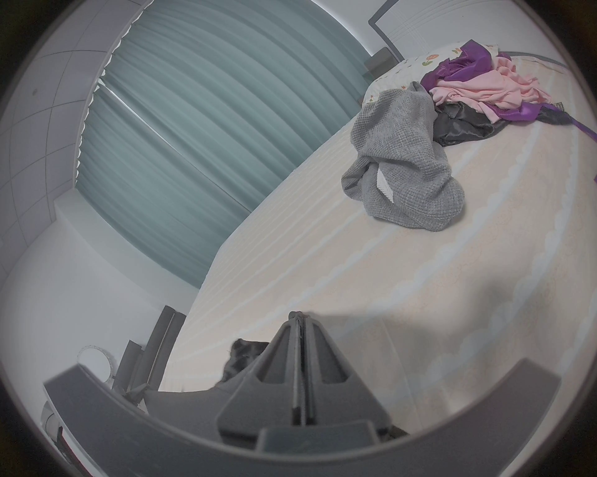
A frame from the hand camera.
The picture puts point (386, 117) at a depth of 16.3 cm.
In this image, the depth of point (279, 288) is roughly 29.3 cm.
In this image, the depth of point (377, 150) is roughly 16.4 cm.
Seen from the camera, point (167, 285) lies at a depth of 186.8 cm.
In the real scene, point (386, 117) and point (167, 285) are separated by 274.8 cm, point to point.
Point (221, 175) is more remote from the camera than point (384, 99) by 114.8 cm.
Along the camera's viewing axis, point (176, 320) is 165.1 cm out.
